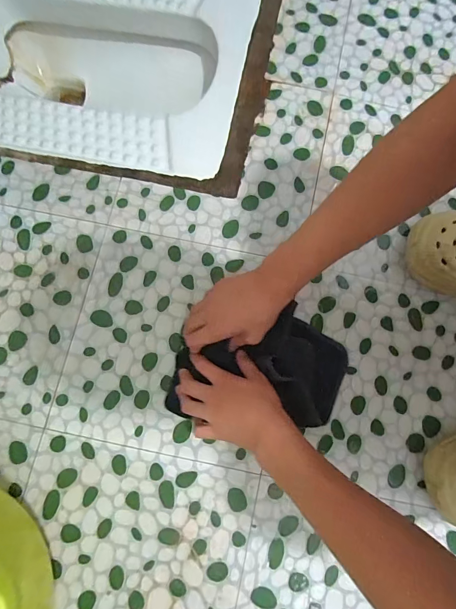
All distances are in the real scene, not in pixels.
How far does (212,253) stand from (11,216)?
0.32 m

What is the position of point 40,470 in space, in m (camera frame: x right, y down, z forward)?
(-0.246, 0.222, 0.512)

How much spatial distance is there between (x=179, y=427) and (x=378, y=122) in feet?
1.89

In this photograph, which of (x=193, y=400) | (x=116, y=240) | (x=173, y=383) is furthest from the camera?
(x=116, y=240)

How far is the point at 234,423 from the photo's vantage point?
41.6 cm

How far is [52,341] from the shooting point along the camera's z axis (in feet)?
1.79

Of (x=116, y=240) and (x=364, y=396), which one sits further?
(x=116, y=240)

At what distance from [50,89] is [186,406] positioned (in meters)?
0.79

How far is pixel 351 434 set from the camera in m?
0.49

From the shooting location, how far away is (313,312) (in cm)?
51.4

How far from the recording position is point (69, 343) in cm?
54.3

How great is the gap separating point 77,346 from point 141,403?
4.97 inches

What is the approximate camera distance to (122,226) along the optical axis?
56.9 cm

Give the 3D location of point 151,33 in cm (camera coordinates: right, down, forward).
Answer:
(-14.3, -52.6, 70.4)

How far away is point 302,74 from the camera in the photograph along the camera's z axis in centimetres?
59.7

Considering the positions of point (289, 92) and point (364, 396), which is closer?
point (364, 396)

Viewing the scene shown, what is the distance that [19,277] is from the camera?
56.9cm

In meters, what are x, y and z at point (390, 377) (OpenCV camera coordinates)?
(0.239, 0.106, 0.496)

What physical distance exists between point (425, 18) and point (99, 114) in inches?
24.07

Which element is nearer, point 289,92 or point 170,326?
point 170,326

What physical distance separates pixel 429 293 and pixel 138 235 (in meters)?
0.46

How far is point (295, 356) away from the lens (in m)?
0.48

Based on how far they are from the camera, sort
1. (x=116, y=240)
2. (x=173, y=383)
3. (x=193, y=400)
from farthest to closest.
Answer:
1. (x=116, y=240)
2. (x=173, y=383)
3. (x=193, y=400)
